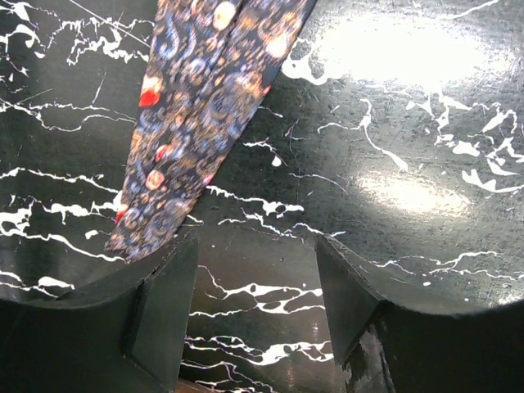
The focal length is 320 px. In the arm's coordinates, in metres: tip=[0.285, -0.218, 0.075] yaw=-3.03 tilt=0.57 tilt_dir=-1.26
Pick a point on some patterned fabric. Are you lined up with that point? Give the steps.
Patterned fabric: pixel (219, 52)
Going straight down, the gripper lands at: (272, 199)
Gap right in the picture ≈ -0.030 m
Gap up in the picture ≈ 0.088 m
Picture right, in the arm's axes = (cos(yaw), sin(yaw)) = (cos(-3.03), sin(-3.03)) = (-0.994, -0.111)
Picture up, in the arm's axes = (-sin(yaw), cos(yaw)) = (0.111, -0.994)
Move = gap right × picture right + gap up × picture up = -0.030 × (-0.994, -0.111) + 0.088 × (0.111, -0.994) = (0.040, -0.084) m
Goal = tip + move = (0.285, -0.218) + (0.040, -0.084) = (0.325, -0.302) m
Distance to move = √(0.040² + (-0.084)²) = 0.093 m
Lined up (within 0.02 m)? 0.093 ≥ 0.02, so no
